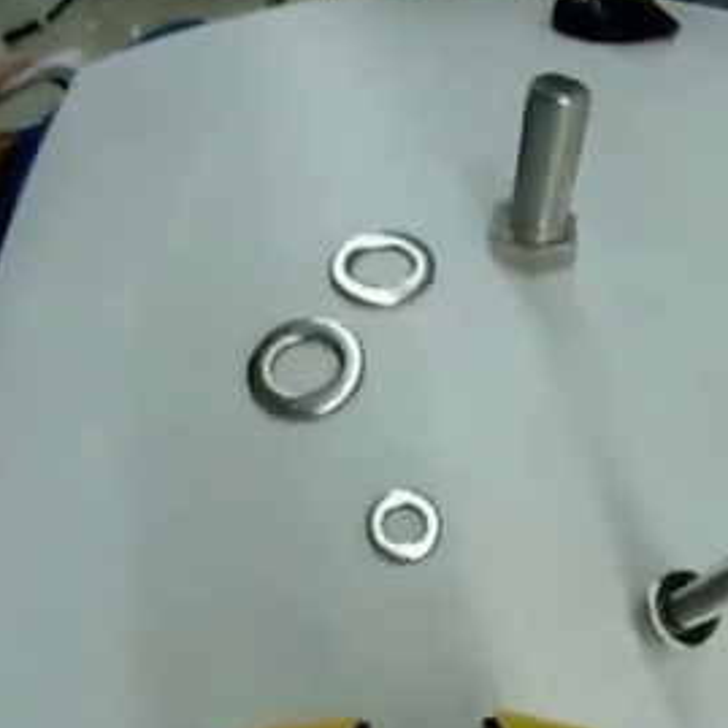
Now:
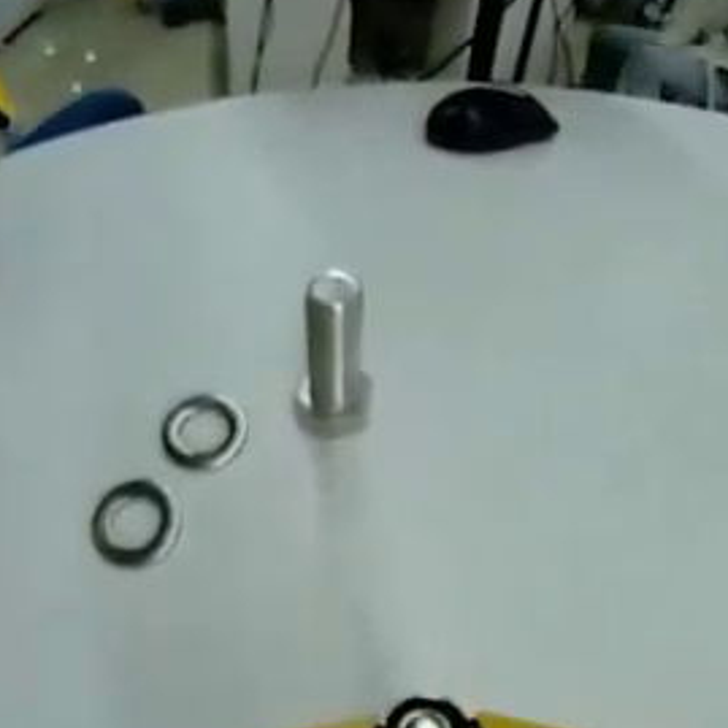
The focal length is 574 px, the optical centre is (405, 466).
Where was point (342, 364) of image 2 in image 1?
[554, 186]
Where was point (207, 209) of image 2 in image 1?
[338, 80]
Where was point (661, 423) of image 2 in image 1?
out of view
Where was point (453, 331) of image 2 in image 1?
[633, 186]
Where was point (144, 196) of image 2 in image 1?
[263, 74]
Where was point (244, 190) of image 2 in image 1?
[376, 65]
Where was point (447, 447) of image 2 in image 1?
[656, 291]
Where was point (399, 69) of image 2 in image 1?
hidden
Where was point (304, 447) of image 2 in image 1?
[504, 283]
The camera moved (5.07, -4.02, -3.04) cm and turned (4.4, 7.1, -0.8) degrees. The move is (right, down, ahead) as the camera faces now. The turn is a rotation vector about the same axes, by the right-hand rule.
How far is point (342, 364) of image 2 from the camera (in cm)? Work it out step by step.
Match in image 1: (554, 186)
Lens distortion: too large to triangulate
Depth ~ 20.1 cm
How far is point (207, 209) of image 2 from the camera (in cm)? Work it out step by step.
Match in image 1: (338, 80)
Lens distortion: too large to triangulate
Depth ~ 30.2 cm
